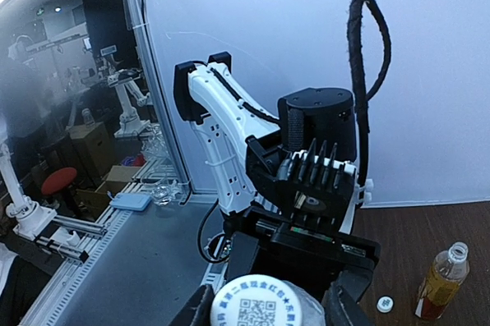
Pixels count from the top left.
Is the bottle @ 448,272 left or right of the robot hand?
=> right
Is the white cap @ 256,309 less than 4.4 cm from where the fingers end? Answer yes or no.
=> Yes.
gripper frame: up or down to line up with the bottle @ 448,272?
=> down
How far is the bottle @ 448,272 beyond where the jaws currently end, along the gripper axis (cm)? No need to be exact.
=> 17
